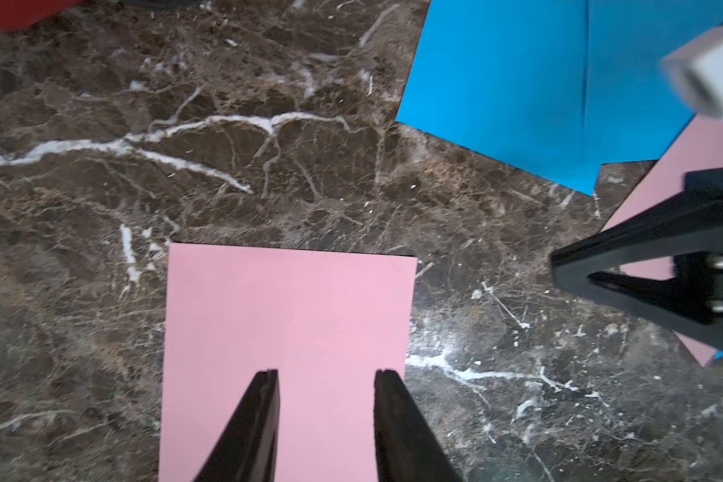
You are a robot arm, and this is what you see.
range to the pink sheet seen at <706, 137>: 296 mm
left/right shift for the blue paper seen at <642, 25>: Right by 272 mm
the blue sheet seen at <504, 93> lateral displacement from the fingertips: Right by 145 mm
the blue sheet seen at <504, 93> offset from fingertips along pointing direction: 209 mm
the pink sheet seen at <706, 137> L-R distance from jaws: Right by 349 mm
forward gap from the fingertips along the gripper's pointing direction to the blue paper seen at <642, 25>: 248 mm
